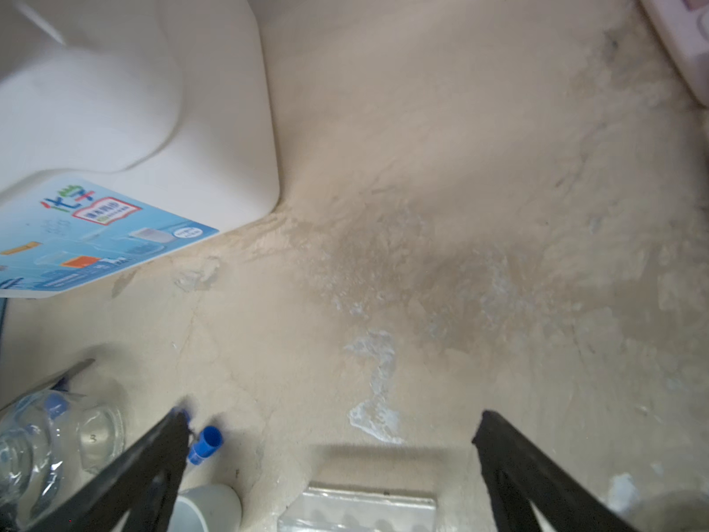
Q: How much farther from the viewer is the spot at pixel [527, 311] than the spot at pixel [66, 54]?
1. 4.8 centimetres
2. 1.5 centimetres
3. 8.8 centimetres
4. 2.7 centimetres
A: 3. 8.8 centimetres
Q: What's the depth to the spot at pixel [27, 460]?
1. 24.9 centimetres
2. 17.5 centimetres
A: 2. 17.5 centimetres
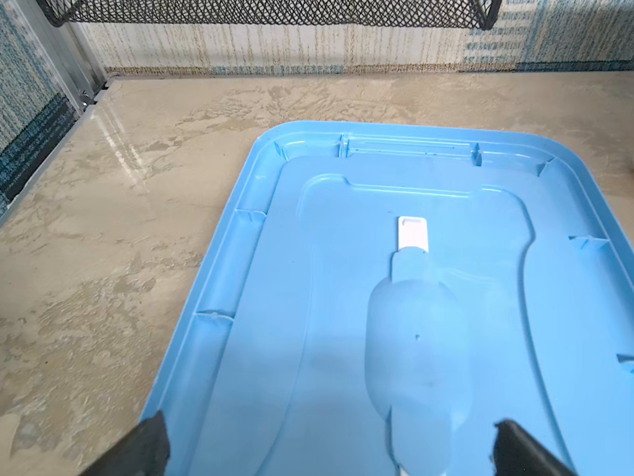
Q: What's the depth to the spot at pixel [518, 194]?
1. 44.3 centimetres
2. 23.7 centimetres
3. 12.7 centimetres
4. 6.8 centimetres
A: 2. 23.7 centimetres
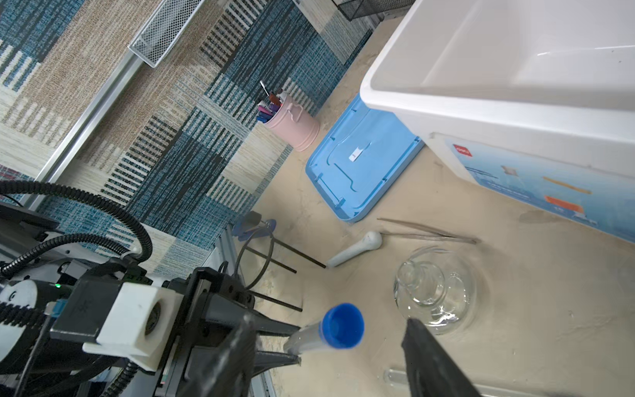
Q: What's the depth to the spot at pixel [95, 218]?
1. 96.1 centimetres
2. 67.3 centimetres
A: 2. 67.3 centimetres
